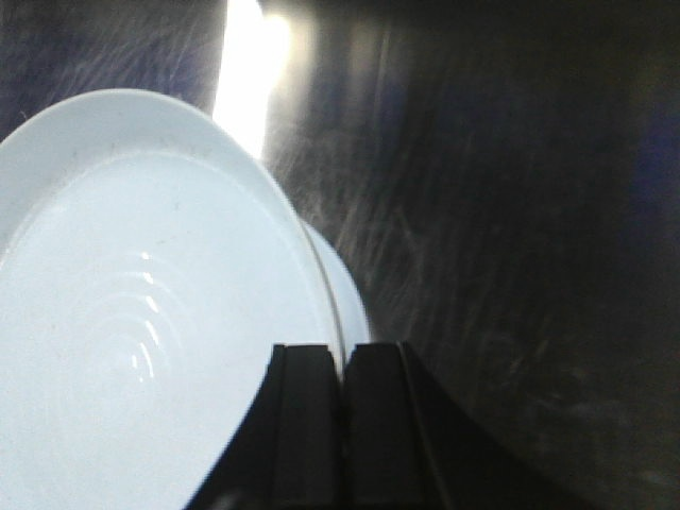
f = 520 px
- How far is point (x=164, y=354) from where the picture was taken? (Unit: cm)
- It's about 17.6 cm away.
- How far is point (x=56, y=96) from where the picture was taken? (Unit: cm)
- It's about 40.1 cm away.
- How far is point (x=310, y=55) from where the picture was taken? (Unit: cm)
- It's about 33.9 cm away.
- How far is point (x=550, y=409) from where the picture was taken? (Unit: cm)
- It's about 22.9 cm away.
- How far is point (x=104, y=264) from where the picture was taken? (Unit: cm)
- It's about 18.2 cm away.
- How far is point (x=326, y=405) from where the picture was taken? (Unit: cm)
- It's about 9.2 cm away.
